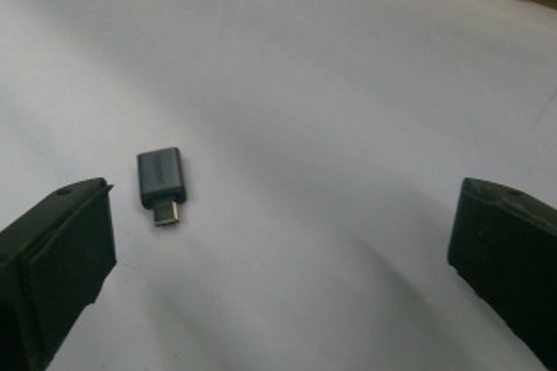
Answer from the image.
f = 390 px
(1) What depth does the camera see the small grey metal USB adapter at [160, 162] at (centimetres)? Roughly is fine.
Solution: 13
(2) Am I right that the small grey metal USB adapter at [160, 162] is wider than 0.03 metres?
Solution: No.
